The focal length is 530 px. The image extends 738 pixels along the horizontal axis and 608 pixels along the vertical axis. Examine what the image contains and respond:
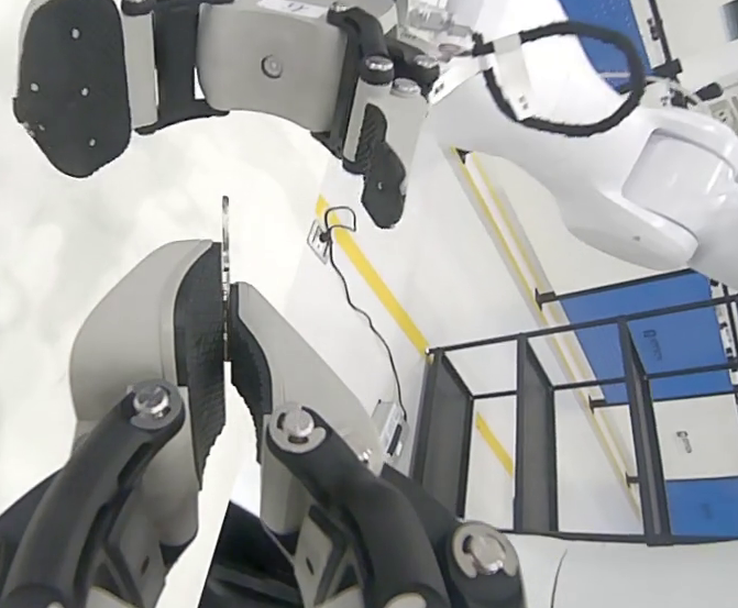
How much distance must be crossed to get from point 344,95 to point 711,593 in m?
0.409

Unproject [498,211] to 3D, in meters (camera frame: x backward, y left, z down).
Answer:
(-4.062, -0.908, -0.663)

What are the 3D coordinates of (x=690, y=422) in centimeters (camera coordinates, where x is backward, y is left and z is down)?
(-500.9, -263.9, 99.0)

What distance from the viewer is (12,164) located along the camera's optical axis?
25.0 cm

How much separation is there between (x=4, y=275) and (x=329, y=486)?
0.241 metres

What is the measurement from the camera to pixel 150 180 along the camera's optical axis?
1.134ft

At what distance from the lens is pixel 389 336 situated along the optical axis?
220.0 cm

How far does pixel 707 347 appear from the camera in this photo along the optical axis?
417.3 cm

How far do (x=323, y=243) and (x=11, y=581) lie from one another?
184.1 centimetres

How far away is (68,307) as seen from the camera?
27.1cm

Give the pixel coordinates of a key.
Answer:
(226, 230)

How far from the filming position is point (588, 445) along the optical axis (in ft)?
15.371

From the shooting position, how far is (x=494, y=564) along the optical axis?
8.2 centimetres

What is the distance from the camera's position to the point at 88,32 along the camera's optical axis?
14.9 centimetres

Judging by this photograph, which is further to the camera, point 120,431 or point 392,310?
point 392,310

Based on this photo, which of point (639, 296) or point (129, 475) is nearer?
point (129, 475)
